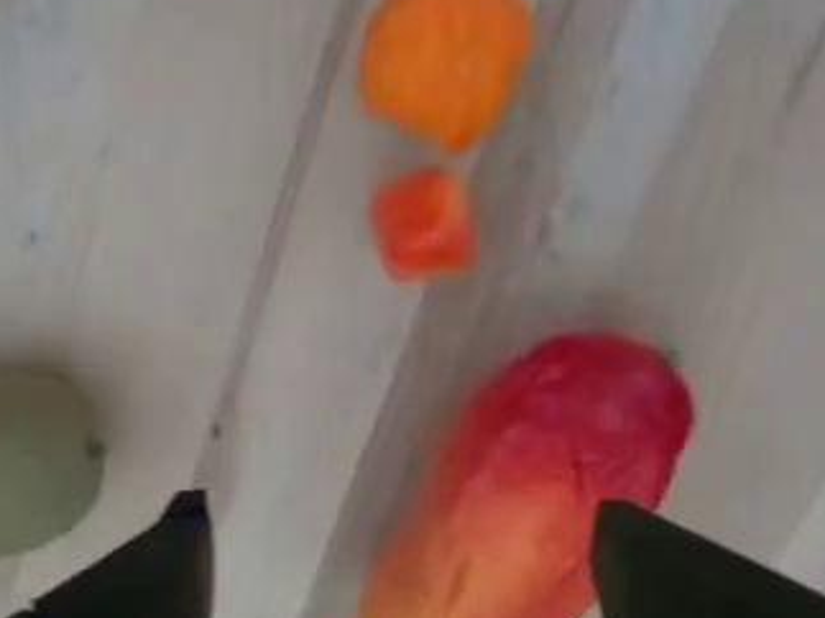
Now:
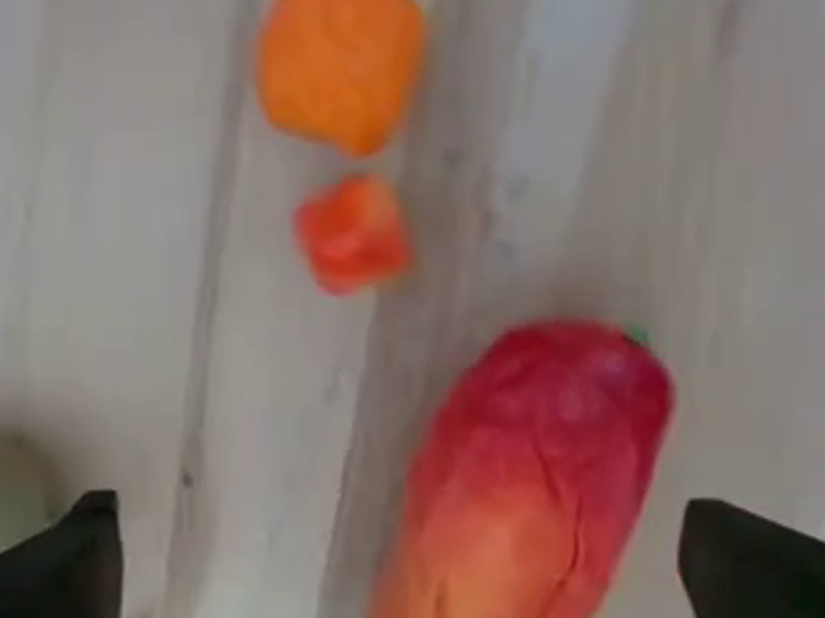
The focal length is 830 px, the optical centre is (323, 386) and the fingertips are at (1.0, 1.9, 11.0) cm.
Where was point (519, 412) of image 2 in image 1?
[558, 416]
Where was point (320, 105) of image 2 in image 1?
[423, 101]
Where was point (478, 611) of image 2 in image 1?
[493, 588]
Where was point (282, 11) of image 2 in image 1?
[399, 2]
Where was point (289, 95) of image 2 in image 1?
[398, 87]
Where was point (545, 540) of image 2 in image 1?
[564, 533]
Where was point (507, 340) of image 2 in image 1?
[549, 344]
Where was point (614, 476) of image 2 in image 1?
[636, 484]
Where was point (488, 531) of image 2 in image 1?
[514, 519]
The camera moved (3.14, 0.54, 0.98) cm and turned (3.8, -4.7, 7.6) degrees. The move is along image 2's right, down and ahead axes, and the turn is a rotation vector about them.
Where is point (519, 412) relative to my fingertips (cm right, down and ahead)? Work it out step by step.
Match in image 1: (558, 416)
Lens distortion: small
Without the rotation = (558, 416) rotated by (-3.8, 4.7, -7.6) degrees = (640, 436)
Disparity in x = 640 - 519 = 121 px
Pixels from centre = 640 - 323 = 317 px
Depth = (focal length * move right - pixels from centre * move ahead) / disparity = (830 * 3.14 - 317 * 0.98) / 121 = (2606.2 - 310.66) / 121 = 2295.54 / 121 = 19.0 cm
Right of the camera = (x - centre x) * depth / focal length = (519 - 323) * 19.0 / 830 = 4.5 cm
Down from the camera = (y - centre y) * depth / focal length = (412 - 386) * 19.0 / 830 = 0.6 cm
From the fingertips = (right, down, depth) - fingertips = (4.5, 0.6, 19.0) - (1.0, 1.9, 11.0) = (3.5, -1.3, 8.0) cm
Would the fingertips close on that exact spot? no
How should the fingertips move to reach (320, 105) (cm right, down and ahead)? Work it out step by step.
Match in image 1: (423, 101)
Lens distortion: small
Without the rotation = (423, 101) rotated by (-3.8, 4.7, -7.6) degrees = (455, 143)
Disparity in x = 455 - 320 = 135 px
Pixels from centre = 455 - 323 = 132 px
Depth = (focal length * move right - pixels from centre * move ahead) / disparity = (830 * 3.14 - 132 * 0.98) / 135 = (2606.2 - 129.36) / 135 = 2476.84 / 135 = 18.3 cm
Right of the camera = (x - centre x) * depth / focal length = (320 - 323) * 18.3 / 830 = -0.1 cm
Down from the camera = (y - centre y) * depth / focal length = (105 - 386) * 18.3 / 830 = -6.2 cm
From the fingertips = (right, down, depth) - fingertips = (-0.1, -6.2, 18.3) - (1.0, 1.9, 11.0) = (-1.1, -8.1, 7.3) cm
Would the fingertips close on that exact spot? no
